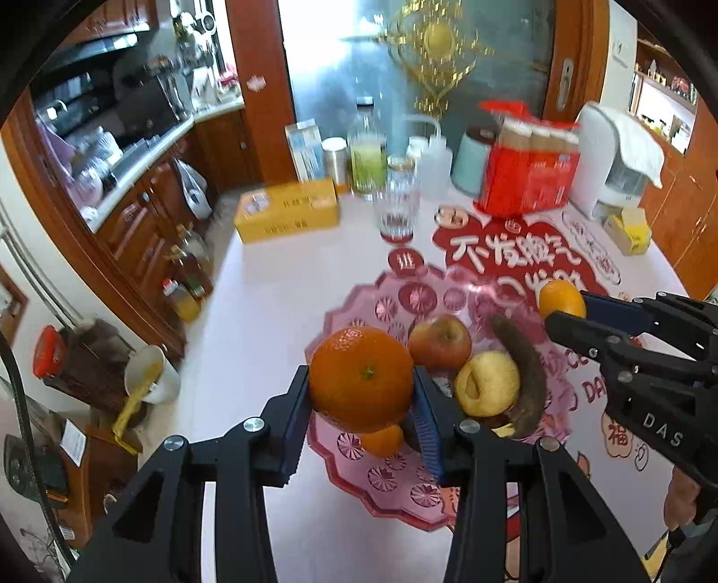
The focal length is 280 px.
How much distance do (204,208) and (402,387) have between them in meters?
1.71

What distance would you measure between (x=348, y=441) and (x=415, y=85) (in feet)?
2.07

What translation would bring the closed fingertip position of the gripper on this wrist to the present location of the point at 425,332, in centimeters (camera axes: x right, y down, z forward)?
(6.9, -0.7, 14.2)

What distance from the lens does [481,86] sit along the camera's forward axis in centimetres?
41.5

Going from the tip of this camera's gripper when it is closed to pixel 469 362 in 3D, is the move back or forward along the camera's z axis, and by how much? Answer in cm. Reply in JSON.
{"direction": "forward", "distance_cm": 13.0}

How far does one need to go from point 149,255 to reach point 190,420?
0.79m

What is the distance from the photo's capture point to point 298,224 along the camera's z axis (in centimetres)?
45.4

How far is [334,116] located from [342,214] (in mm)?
223

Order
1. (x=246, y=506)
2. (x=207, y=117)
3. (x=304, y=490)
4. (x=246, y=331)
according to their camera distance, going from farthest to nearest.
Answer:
(x=207, y=117), (x=246, y=331), (x=304, y=490), (x=246, y=506)

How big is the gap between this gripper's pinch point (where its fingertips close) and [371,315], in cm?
18.0

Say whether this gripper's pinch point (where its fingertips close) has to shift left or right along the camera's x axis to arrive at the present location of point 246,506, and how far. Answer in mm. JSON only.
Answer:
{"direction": "left", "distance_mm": 25}

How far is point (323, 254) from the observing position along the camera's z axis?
17.08 inches

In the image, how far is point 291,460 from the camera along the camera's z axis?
0.07m

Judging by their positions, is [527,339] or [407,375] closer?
[407,375]

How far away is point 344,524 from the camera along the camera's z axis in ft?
0.71

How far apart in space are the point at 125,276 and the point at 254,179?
1.26 metres

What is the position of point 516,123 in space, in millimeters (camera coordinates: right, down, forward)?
(271, -309, 336)

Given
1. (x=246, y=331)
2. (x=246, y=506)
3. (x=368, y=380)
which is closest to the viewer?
(x=246, y=506)

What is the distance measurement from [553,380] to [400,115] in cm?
56.2

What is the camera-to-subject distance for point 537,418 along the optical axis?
0.20 meters

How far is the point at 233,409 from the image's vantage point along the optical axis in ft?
0.96

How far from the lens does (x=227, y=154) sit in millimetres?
1562

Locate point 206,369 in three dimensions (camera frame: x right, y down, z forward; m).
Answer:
(-0.203, 0.088, 0.324)

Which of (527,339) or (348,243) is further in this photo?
(348,243)

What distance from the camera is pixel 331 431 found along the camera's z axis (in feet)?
0.75

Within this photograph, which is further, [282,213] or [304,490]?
[282,213]

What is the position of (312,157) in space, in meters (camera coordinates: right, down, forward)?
(-0.089, -0.293, 0.491)
